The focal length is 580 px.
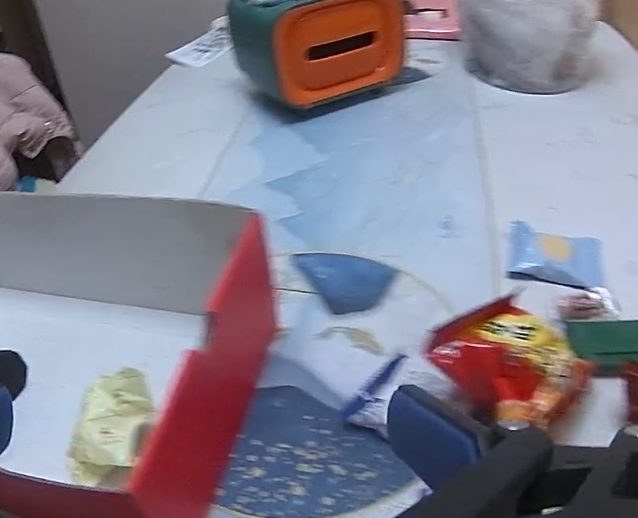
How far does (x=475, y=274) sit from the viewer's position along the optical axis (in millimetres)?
478

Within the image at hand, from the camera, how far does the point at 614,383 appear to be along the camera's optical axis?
37.9cm

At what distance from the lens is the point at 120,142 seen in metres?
0.70

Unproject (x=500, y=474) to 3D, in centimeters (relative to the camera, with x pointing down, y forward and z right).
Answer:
(3.1, 7.9, 2.8)

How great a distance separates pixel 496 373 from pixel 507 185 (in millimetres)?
288

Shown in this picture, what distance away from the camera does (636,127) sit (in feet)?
2.11

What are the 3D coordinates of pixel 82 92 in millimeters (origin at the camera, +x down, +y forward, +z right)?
(-418, 1321, -575)

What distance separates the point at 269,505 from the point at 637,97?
0.71m

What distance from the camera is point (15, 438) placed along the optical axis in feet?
1.20

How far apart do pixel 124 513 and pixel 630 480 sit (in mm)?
233

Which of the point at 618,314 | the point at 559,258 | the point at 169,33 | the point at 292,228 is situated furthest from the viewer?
the point at 169,33

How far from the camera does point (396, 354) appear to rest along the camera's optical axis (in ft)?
1.38

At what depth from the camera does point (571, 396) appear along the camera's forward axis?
0.32m

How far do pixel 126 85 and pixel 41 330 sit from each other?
38.97 inches

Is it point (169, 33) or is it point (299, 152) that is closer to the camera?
point (299, 152)

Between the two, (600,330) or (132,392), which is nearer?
(132,392)

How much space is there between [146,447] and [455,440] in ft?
0.61

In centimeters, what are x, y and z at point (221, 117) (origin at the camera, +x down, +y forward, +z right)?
(-18.0, 72.2, -12.2)

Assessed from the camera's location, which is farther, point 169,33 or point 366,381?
point 169,33

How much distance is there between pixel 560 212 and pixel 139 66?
1041 mm

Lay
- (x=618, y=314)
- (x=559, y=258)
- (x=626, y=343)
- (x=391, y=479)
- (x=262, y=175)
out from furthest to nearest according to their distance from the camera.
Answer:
1. (x=262, y=175)
2. (x=559, y=258)
3. (x=618, y=314)
4. (x=626, y=343)
5. (x=391, y=479)

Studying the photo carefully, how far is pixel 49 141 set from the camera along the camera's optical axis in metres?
1.11

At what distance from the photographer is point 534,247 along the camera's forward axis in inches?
18.50
